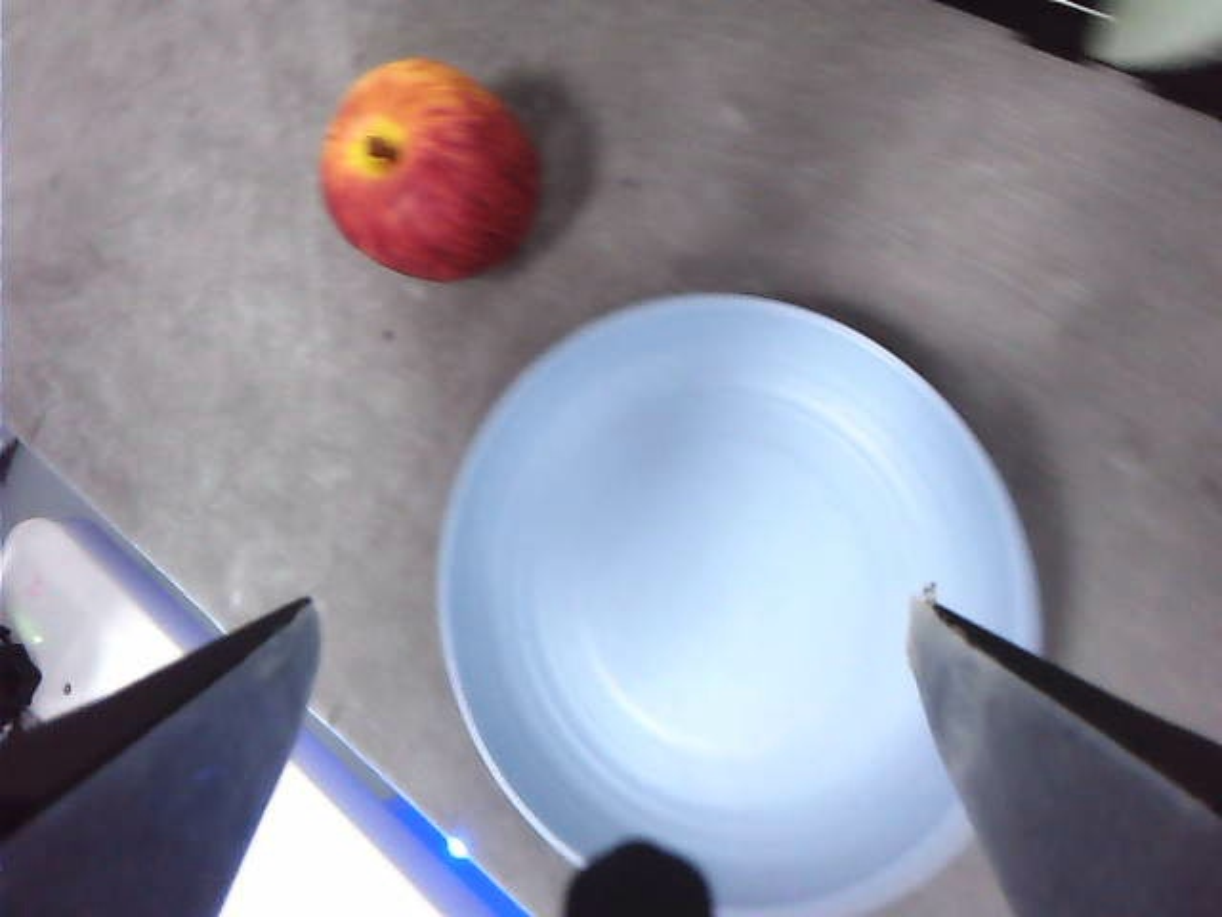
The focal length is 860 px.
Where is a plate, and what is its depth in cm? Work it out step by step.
Position in the image: (743, 598)
Edges: (646, 838), (838, 323)
Span in pixels = sqrt((838 - 646)^2 + (838 - 323)^2) = 550 px
Physical span ≈ 18.9 cm
Distance from the camera = focal length * physical span / span in pixels = 860 * 18.9 / 550 = 29.6 cm
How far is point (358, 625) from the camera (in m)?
0.362
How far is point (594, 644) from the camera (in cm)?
32.4
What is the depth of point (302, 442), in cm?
37.8
